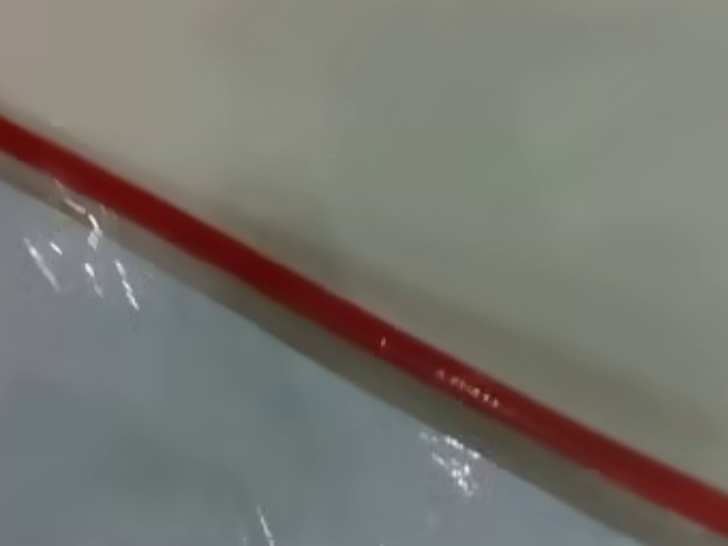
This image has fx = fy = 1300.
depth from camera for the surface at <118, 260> 36.5cm
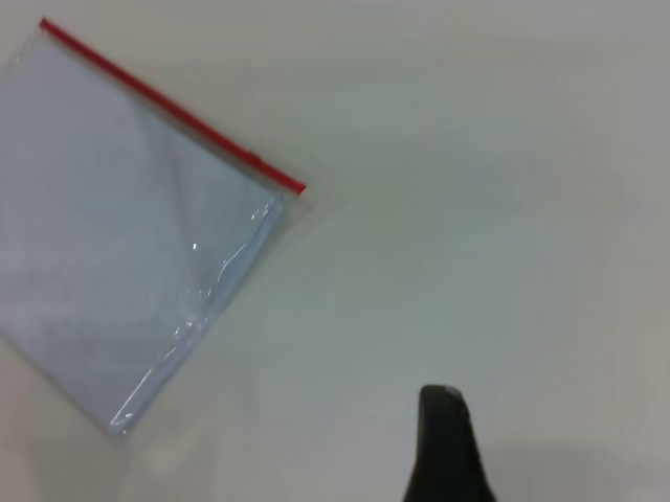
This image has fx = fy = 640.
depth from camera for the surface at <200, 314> 48.3cm
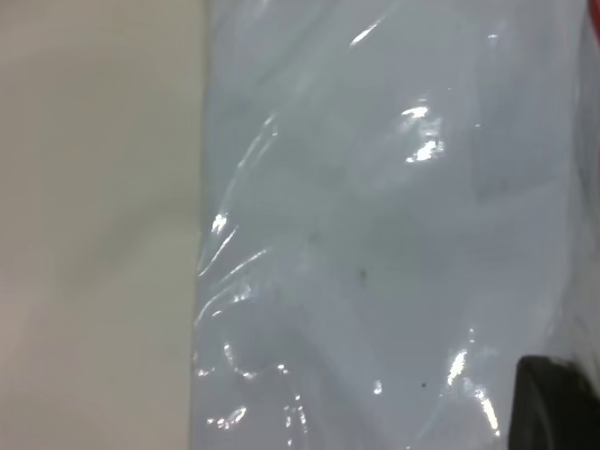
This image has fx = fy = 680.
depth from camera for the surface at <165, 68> 30.6cm
